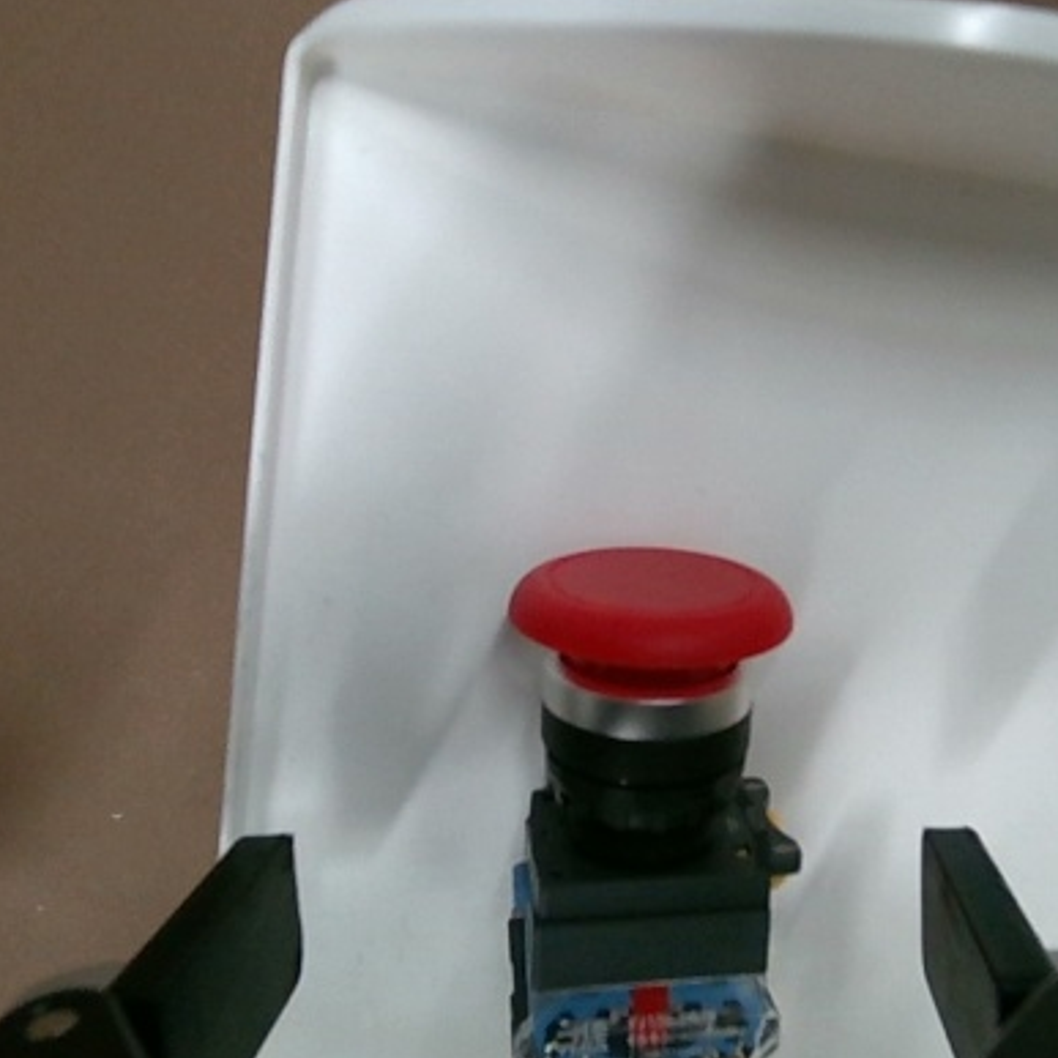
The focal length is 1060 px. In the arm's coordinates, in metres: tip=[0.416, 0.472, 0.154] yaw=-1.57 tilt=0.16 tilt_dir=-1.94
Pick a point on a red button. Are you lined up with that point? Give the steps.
Red button: at (649, 826)
Spot straight below the gripper: (608, 848)
Gap right in the image ≈ 0.005 m
Gap up in the image ≈ 0.010 m
Image right, in the arm's axes = (cos(yaw), sin(yaw)) = (cos(-1.57), sin(-1.57)) = (0.001, -1.000)
Image up, in the arm's axes = (-sin(yaw), cos(yaw)) = (1.000, 0.001)
Move = gap right × image right + gap up × image up = 0.005 × (0.001, -1.000) + 0.010 × (1.000, 0.001) = (0.010, -0.005) m
Target = tip + move = (0.416, 0.472) + (0.010, -0.005) = (0.426, 0.467) m
Distance to move = √(0.010² + (-0.005)²) = 0.011 m
Lined up (within 0.02 m)? 0.011 < 0.02, so yes
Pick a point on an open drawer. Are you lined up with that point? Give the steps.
Open drawer: at (345, 403)
Spot straight below the gripper: (608, 848)
Gap right in the image ≈ -0.036 m
Gap up in the image ≈ 0.069 m
Image right, in the arm's axes = (cos(yaw), sin(yaw)) = (cos(-1.57), sin(-1.57)) = (0.001, -1.000)
Image up, in the arm's axes = (-sin(yaw), cos(yaw)) = (1.000, 0.001)
Move = gap right × image right + gap up × image up = -0.036 × (0.001, -1.000) + 0.069 × (1.000, 0.001) = (0.069, 0.036) m
Target = tip + move = (0.416, 0.472) + (0.069, 0.036) = (0.485, 0.508) m
Distance to move = √(0.069² + 0.036²) = 0.078 m
Lined up (within 0.02 m)? 0.078 ≥ 0.02, so no
